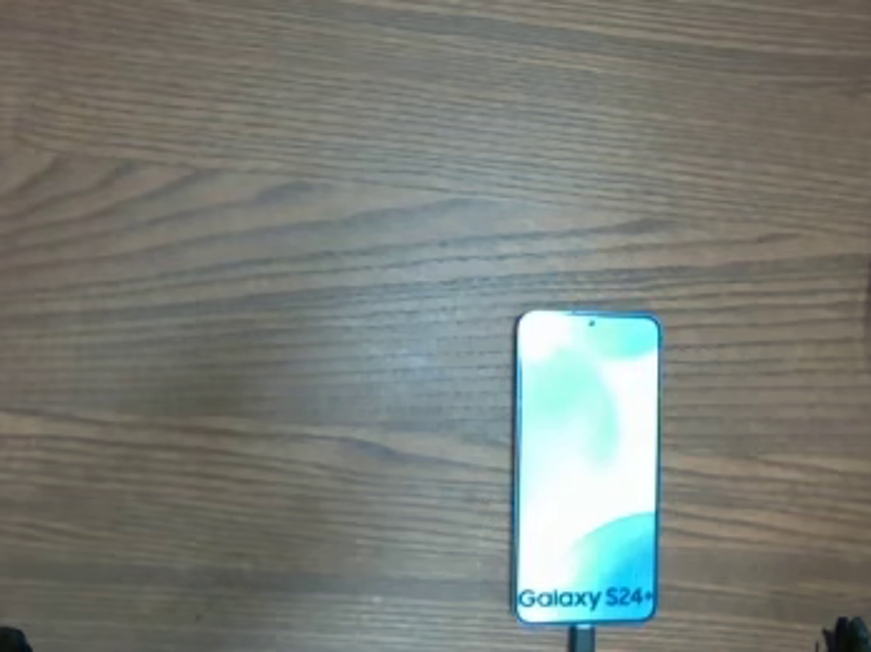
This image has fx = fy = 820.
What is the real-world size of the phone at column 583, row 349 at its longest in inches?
6.2 in
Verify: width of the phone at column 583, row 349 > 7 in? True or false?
false
